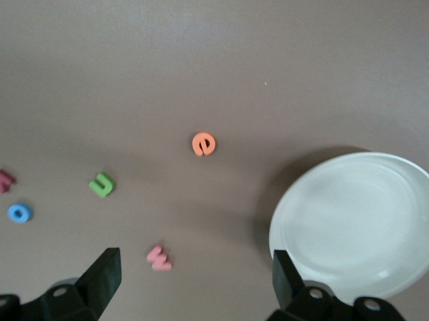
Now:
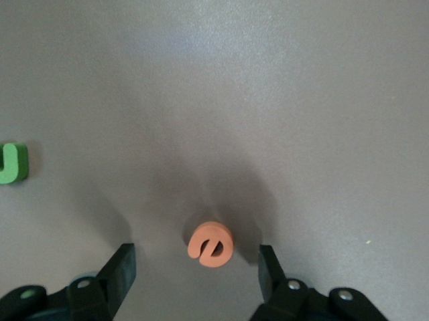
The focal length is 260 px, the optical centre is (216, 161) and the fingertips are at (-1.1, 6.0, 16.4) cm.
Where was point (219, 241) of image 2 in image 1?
[205, 139]
